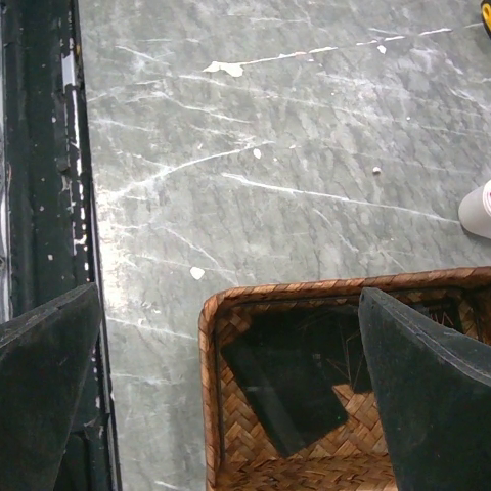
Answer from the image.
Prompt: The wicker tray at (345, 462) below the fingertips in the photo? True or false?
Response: True

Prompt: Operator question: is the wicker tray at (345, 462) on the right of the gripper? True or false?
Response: True

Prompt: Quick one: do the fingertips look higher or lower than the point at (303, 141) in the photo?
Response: Lower

